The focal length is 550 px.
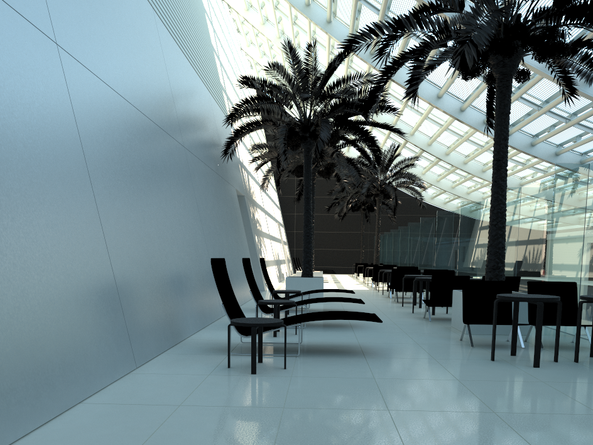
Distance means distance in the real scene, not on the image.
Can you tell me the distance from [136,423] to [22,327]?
102 centimetres

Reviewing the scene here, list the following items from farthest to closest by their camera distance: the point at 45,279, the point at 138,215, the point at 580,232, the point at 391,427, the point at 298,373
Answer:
the point at 580,232 > the point at 138,215 > the point at 298,373 > the point at 45,279 > the point at 391,427

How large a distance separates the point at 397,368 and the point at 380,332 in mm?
2812

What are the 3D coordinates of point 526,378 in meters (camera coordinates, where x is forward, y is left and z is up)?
(5.28, -2.31, -1.54)

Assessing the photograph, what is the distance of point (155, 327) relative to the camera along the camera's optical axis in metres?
6.46

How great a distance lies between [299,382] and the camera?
16.4 ft

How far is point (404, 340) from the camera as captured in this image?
25.5ft

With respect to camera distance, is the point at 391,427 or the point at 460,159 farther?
the point at 460,159

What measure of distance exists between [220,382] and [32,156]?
2.47m

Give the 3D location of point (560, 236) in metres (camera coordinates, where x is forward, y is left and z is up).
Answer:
(8.50, -4.07, -0.21)

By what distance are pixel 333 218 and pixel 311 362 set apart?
33733 millimetres

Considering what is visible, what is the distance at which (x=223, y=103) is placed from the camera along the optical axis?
1884cm

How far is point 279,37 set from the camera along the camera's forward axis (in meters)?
27.5

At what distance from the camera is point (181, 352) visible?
6515 millimetres

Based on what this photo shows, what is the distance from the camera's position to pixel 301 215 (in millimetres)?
39715

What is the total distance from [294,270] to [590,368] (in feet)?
111

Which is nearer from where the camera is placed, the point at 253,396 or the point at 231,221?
the point at 253,396

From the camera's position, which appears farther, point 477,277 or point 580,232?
point 477,277

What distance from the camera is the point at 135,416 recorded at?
3849 millimetres

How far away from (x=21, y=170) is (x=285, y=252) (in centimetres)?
3037

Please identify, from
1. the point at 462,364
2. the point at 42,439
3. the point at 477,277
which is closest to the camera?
the point at 42,439

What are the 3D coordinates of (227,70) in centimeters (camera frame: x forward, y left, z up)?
(2293, 269, 581)

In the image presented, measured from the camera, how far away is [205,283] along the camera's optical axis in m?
9.71
